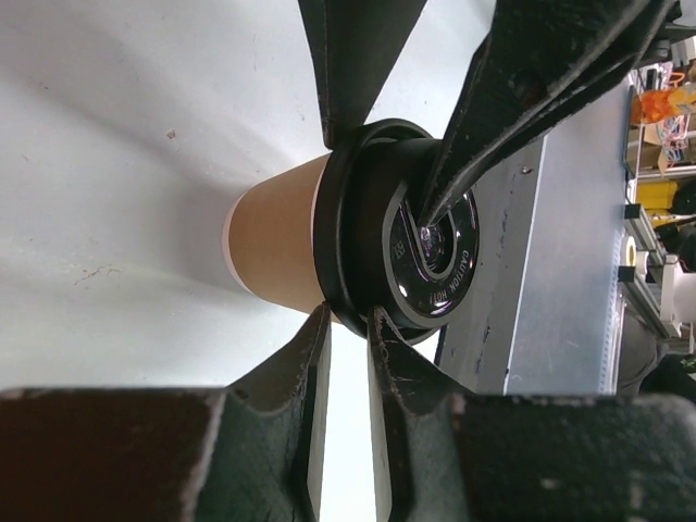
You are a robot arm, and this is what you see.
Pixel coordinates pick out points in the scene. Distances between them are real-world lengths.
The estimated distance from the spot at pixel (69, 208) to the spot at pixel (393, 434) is 168 mm.
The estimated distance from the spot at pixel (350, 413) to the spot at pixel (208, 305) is 124 mm.
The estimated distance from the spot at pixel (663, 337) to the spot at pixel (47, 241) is 1273 mm.
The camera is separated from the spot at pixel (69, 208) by 165 mm.
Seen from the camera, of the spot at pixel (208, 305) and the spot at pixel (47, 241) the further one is the spot at pixel (208, 305).
